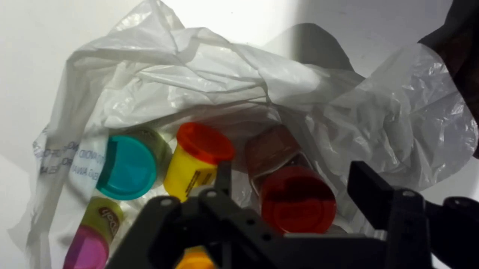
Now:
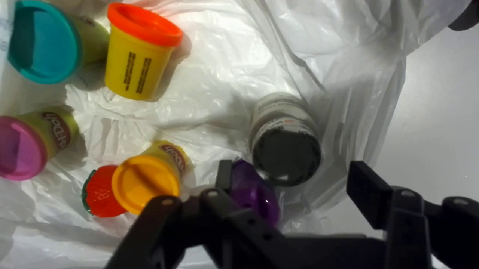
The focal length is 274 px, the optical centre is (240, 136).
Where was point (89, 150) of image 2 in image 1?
hidden
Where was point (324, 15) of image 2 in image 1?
[357, 152]
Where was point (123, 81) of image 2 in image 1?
[185, 190]
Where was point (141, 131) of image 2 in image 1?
hidden
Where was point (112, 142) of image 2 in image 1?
hidden
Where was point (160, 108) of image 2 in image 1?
hidden
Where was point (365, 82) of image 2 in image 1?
hidden
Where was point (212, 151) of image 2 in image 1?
hidden
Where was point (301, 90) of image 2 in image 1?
hidden
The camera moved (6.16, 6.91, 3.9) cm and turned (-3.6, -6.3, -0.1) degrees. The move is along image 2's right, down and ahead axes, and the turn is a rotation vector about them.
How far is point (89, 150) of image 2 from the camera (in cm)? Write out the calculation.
In image 1: hidden, so can't triangulate
Depth ≈ 24.8 cm
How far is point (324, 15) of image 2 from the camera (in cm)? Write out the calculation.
In image 1: (357, 152)
Lens distortion: small
With the camera's turn undone = (357, 152) rotated by (3.6, 6.3, 0.1) degrees = (394, 135)
Parallax in y = 135 - 15 = 120 px
Pixels from centre = 135 - 136 = -1 px
Depth = (focal length * move down - pixels from centre * move ahead) / parallax = (274 * 6.91 - (-1) * 3.9) / 120 = (1893.34 - (-3.9)) / 120 = 1897.24 / 120 = 15.8 cm
